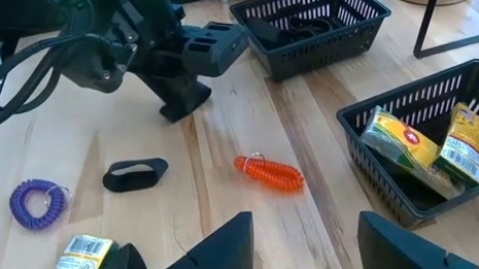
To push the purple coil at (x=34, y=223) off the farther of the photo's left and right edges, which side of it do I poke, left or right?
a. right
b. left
b.
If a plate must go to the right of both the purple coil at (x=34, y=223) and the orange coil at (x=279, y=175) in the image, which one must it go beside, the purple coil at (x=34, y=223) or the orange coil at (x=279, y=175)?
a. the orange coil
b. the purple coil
a.
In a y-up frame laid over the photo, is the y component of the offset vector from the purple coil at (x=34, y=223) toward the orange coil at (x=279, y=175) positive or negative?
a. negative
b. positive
b.
